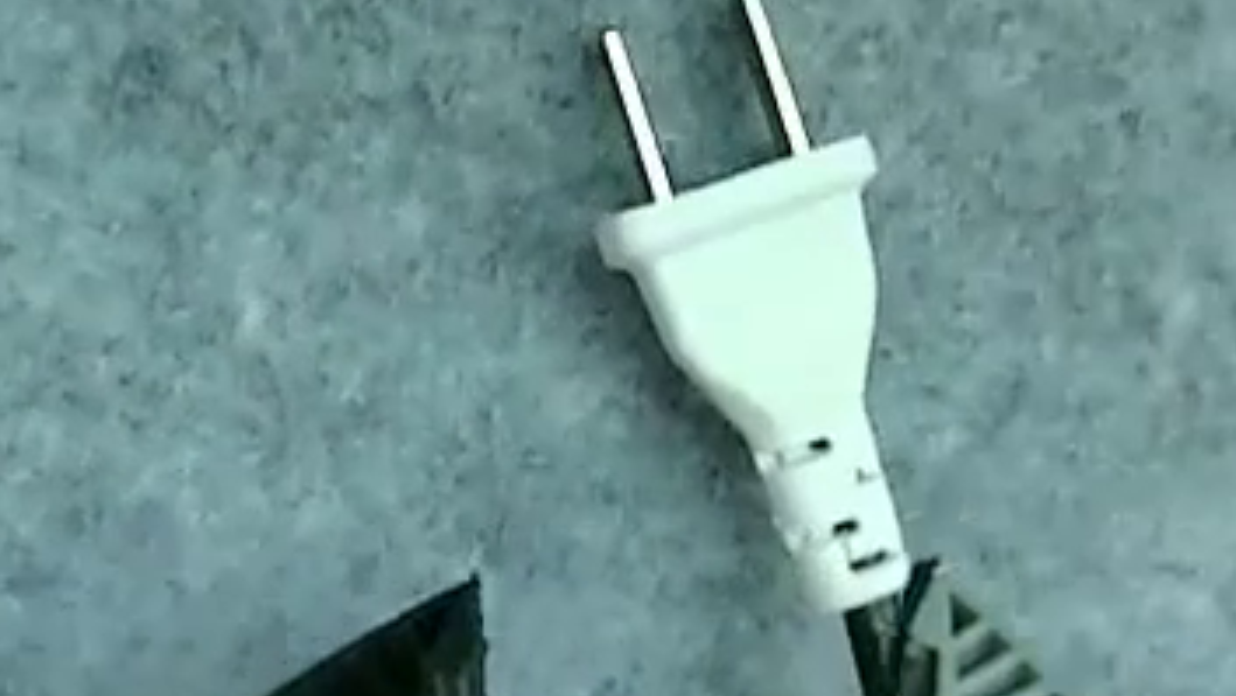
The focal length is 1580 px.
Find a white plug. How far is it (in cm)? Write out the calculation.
Location: (751, 264)
Edges: (651, 311), (874, 292)
Apparent size = sqrt((874 - 651)^2 + (311 - 292)^2) = 224 px
Real size ≈ 1.9 cm
Depth = focal length * real size / apparent size = 1580 * 1.9 / 224 = 13.4 cm
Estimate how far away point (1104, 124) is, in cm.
14.4
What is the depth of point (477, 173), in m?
0.14
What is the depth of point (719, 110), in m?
0.14
